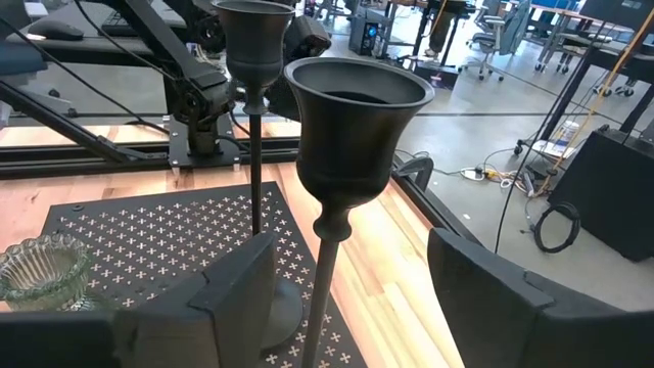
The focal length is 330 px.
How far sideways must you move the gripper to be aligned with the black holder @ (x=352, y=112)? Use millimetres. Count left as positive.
+4
